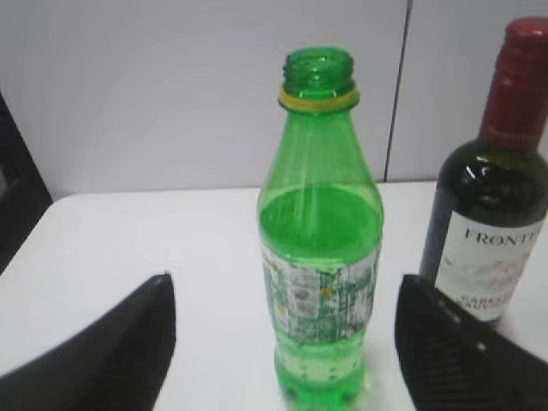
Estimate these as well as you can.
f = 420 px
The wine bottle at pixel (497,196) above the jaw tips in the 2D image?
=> Yes.
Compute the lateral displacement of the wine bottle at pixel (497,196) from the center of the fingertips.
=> The lateral shift required before the jaws line up with the wine bottle at pixel (497,196) is 0.116 meters right.
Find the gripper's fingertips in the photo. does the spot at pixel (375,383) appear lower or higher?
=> The spot at pixel (375,383) is lower in the photo.
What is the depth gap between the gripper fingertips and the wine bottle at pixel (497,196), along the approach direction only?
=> Looking down the gripper's axis, the fingertips are behind the wine bottle at pixel (497,196) by 0.113 meters.
